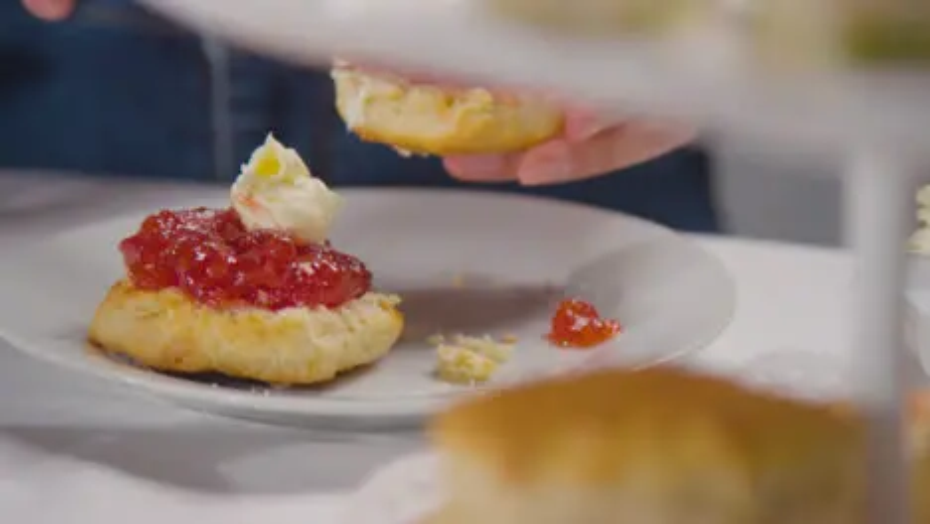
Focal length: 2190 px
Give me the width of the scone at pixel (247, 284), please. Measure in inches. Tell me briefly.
I'd put it at 2.6 inches.
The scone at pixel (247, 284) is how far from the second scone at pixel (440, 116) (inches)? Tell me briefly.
I'd say 2.4 inches.
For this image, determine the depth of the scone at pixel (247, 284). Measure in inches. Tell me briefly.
Its depth is about 19.4 inches.
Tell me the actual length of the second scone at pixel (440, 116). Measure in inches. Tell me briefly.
Approximately 2.1 inches.
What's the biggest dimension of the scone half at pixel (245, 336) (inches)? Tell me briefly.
I'd say 2.7 inches.
